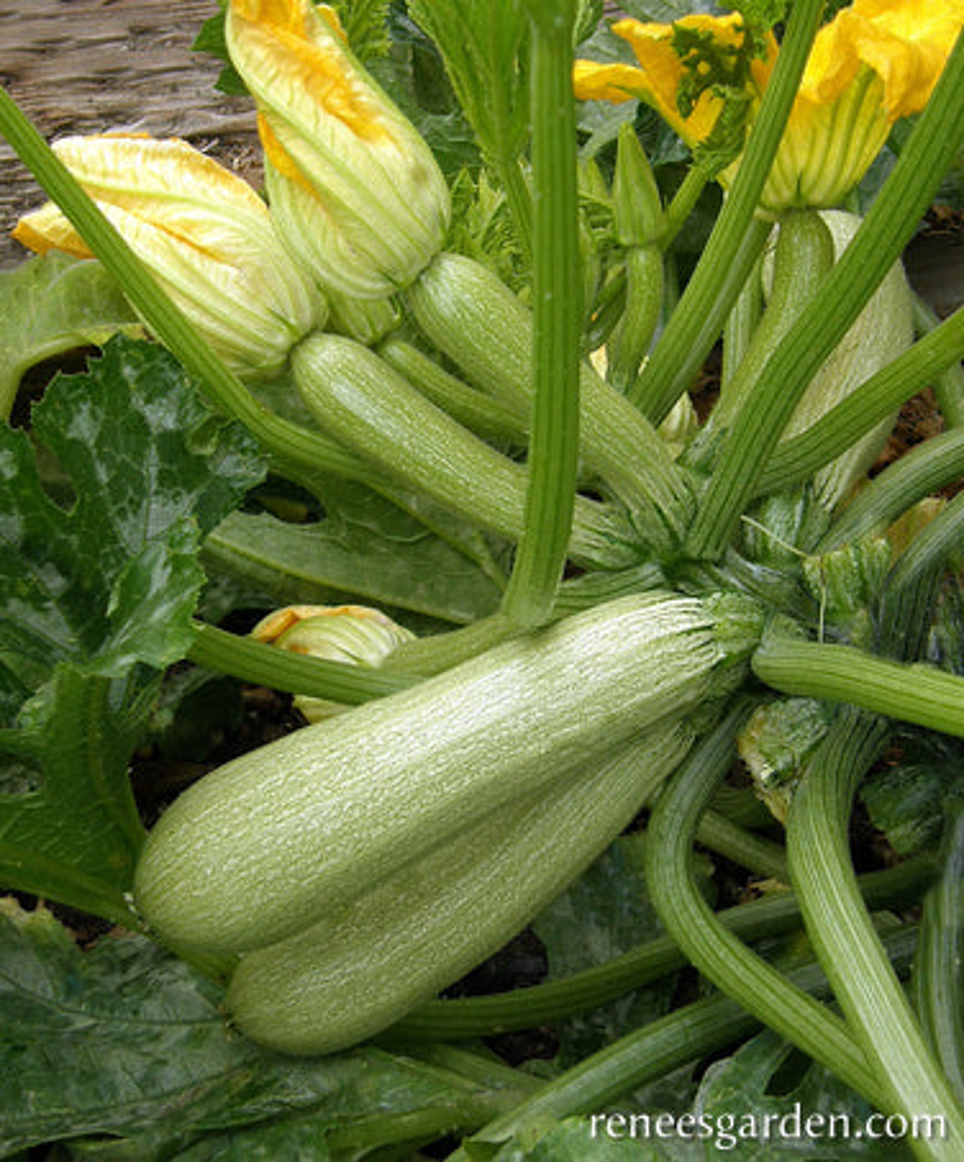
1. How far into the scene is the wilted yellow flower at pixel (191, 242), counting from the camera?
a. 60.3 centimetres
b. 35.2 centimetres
a
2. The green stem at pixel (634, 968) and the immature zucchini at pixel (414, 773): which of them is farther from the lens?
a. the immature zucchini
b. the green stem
b
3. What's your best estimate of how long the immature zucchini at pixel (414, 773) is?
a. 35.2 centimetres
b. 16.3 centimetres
b
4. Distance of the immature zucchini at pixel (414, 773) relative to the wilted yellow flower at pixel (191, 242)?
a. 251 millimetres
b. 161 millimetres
b
